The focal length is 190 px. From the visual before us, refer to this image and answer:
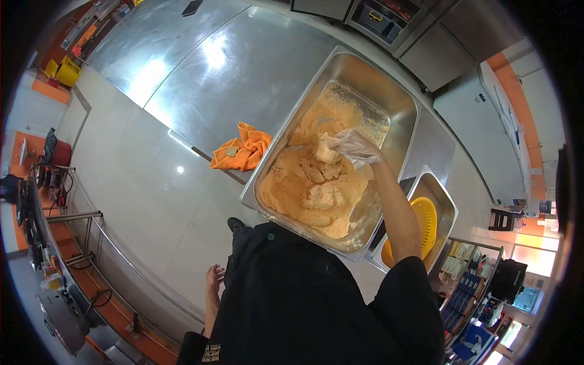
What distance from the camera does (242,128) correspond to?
1.731 ft

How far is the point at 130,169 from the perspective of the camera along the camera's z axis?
4.148 feet

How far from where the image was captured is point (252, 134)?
0.514m

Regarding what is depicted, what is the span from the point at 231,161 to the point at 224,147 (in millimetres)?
53

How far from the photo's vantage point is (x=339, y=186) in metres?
0.543

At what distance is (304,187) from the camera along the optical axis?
21.19 inches

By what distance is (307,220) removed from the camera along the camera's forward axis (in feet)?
1.723

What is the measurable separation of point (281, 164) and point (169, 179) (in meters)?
1.192

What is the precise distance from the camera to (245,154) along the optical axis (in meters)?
0.517

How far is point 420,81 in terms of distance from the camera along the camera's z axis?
1.350 meters

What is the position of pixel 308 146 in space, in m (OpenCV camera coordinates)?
(0.070, -0.135, 0.558)

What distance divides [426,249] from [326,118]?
556 mm

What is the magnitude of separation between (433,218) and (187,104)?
0.908 m

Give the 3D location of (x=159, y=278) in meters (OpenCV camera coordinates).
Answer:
(-1.141, 0.796, 1.274)

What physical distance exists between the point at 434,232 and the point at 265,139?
0.634 metres

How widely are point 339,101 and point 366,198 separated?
0.329 meters

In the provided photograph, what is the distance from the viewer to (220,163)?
1.720ft

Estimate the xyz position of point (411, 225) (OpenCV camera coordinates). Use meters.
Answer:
(0.253, 0.069, 0.308)
